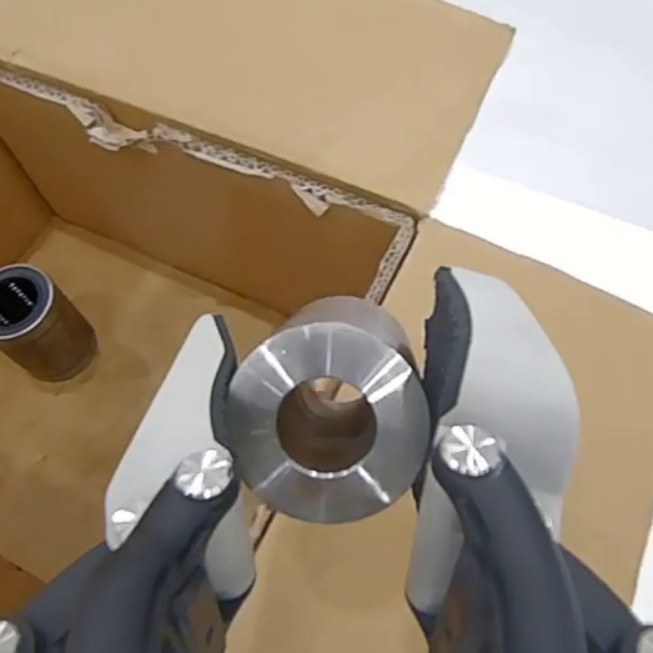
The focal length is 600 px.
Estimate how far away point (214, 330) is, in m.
0.109
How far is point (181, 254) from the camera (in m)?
0.413
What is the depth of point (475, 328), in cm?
9.7
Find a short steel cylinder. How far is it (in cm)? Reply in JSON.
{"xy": [18, 306], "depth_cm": 37.4}
